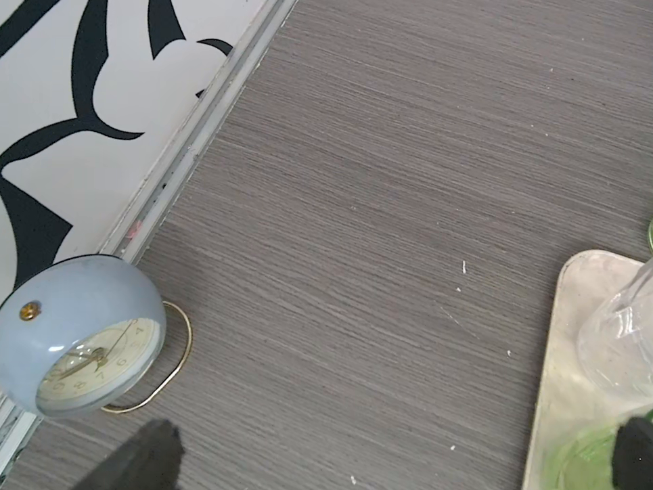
**Say how much deeper the point at (187, 103) sits than the blue clock @ (78, 334).
a. 0.291 m
b. 0.192 m**
b

**Say how much deeper the point at (616, 11) sits than the point at (505, 421).
a. 0.104 m
b. 0.171 m**
a

**Say how much deeper the point at (346, 60) sits than the point at (453, 398).
a. 0.841 m
b. 0.216 m
c. 0.426 m
d. 0.109 m**
d

**Say how much deeper the point at (528, 41) sits than the point at (568, 424).
a. 0.116 m
b. 0.459 m
c. 0.231 m**
a

**Based on this photo, what's the distance between the blue clock @ (78, 334) and the point at (187, 103)?
a. 0.171 m
b. 0.262 m**
b

